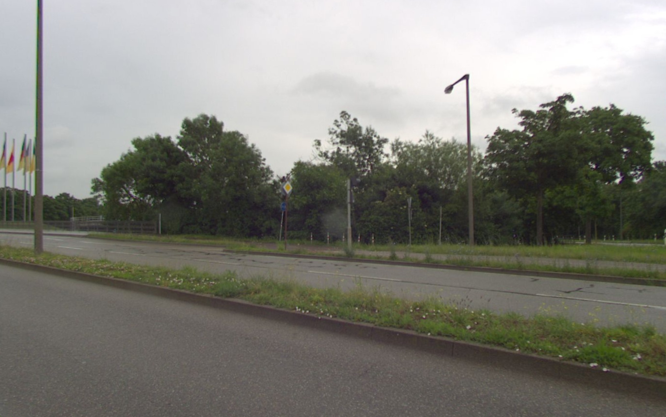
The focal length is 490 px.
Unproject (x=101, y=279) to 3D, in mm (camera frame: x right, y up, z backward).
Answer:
(-4810, -1433, -10067)

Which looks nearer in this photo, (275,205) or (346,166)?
(275,205)

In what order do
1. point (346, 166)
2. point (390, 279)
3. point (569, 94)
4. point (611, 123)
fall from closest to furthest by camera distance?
point (390, 279), point (569, 94), point (346, 166), point (611, 123)

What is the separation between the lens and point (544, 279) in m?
12.4

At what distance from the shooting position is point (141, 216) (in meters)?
43.6

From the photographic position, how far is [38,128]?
14799 millimetres

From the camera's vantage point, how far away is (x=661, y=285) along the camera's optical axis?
1129cm

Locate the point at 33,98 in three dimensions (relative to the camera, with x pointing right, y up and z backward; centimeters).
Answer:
(-912, 326, -1465)

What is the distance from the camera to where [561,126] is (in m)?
32.8

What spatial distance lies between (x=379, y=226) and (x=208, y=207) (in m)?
13.5

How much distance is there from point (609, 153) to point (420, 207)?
23.0m

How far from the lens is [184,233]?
131 feet

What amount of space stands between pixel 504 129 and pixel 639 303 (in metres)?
26.9

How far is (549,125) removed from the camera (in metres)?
33.3

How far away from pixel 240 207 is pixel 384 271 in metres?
24.9

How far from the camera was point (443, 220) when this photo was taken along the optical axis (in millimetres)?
36207

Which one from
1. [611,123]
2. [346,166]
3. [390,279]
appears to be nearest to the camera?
[390,279]

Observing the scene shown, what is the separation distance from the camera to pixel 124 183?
137 feet

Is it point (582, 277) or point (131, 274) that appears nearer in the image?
point (131, 274)

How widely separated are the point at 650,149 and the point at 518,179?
25.6 m

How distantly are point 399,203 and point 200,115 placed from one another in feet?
61.0

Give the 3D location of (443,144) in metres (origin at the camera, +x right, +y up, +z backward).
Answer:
(9.18, 5.21, -40.47)
